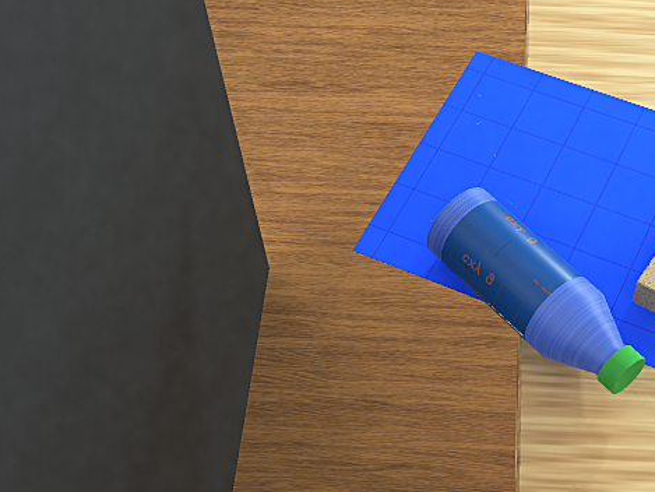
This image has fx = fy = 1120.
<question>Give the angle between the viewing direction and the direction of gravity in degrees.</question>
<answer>~36°.</answer>
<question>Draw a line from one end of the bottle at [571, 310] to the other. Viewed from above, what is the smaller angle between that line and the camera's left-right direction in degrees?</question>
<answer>~52°.</answer>
